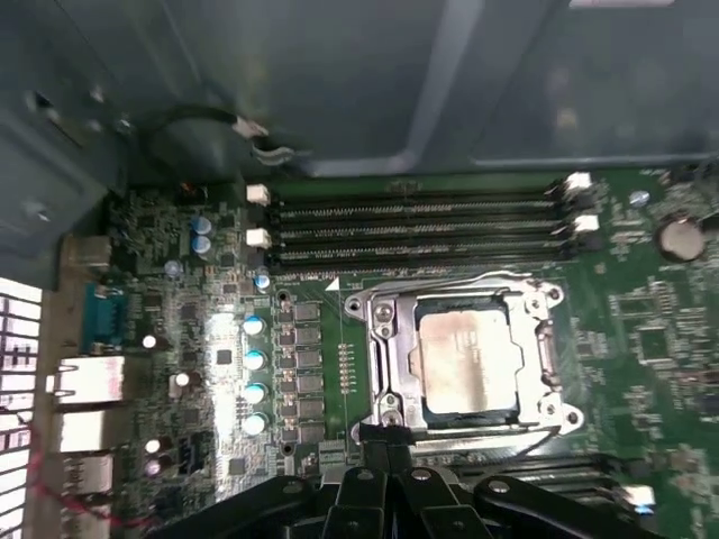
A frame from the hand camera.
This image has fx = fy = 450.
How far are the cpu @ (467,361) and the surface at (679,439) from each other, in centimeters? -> 10.5 cm
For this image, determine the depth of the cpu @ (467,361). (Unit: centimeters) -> 19.5 cm
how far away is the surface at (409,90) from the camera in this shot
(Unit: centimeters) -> 16.1 cm
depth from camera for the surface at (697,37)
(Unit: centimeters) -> 14.0 cm
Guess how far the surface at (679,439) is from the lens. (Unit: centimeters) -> 20.0 cm
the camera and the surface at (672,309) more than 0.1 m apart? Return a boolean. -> true
